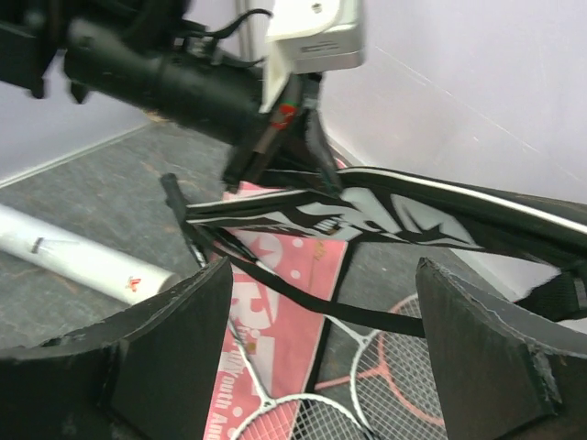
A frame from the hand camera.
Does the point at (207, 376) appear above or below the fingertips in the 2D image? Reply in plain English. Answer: The point at (207, 376) appears below the fingertips in the 2D image.
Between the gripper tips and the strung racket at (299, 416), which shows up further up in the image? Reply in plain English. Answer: The gripper tips are further up in the image.
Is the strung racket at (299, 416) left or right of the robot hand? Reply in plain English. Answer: Left!
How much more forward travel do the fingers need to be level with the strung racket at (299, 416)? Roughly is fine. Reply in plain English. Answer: 4 cm from the fingertips.
